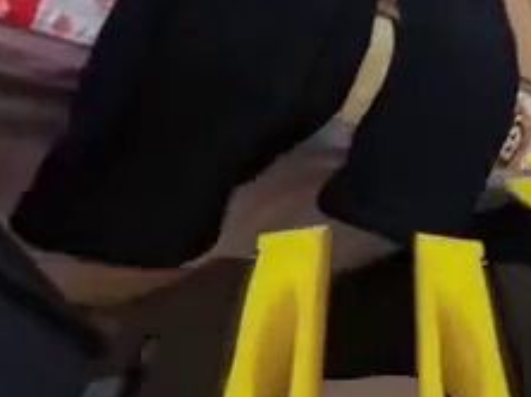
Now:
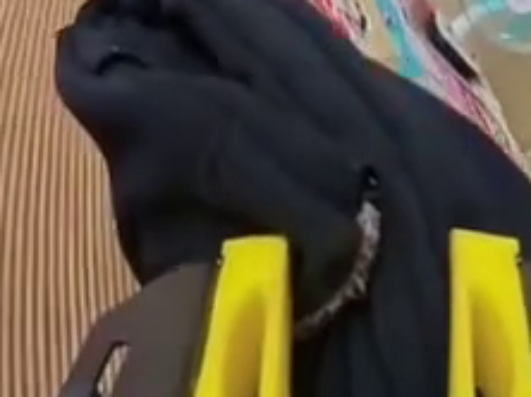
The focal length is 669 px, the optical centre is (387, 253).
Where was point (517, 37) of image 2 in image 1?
out of view
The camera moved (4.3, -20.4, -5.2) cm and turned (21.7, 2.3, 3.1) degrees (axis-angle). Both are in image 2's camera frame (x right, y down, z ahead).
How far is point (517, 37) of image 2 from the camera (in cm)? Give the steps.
Match in image 1: out of view, so can't triangulate
Estimated depth ≈ 188.4 cm
